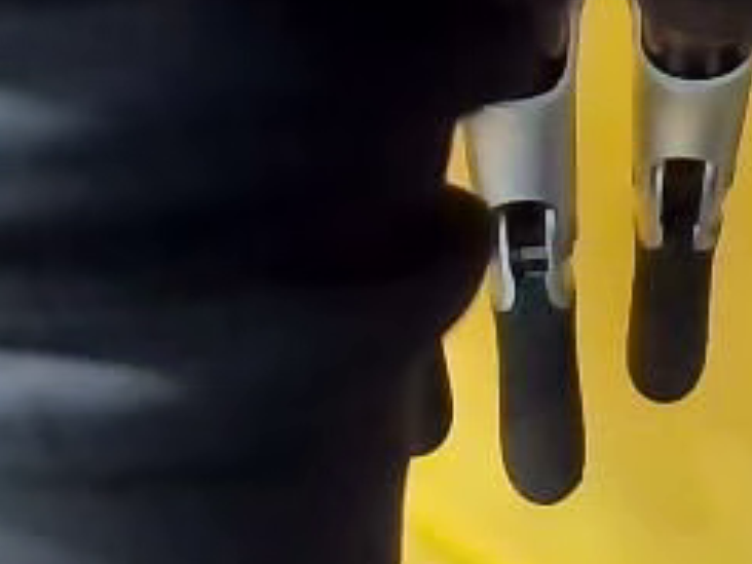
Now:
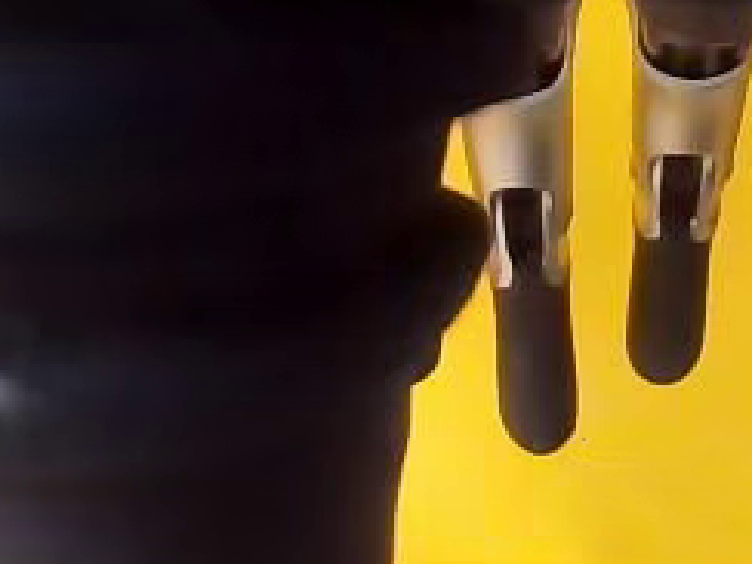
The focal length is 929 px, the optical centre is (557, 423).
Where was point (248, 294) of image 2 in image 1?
on the gripper
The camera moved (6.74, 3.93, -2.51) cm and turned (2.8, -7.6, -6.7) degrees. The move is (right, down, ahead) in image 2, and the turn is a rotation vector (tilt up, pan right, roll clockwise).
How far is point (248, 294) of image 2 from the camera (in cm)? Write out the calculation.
In image 1: it moves with the camera, so can't triangulate
Depth ≈ 4.9 cm
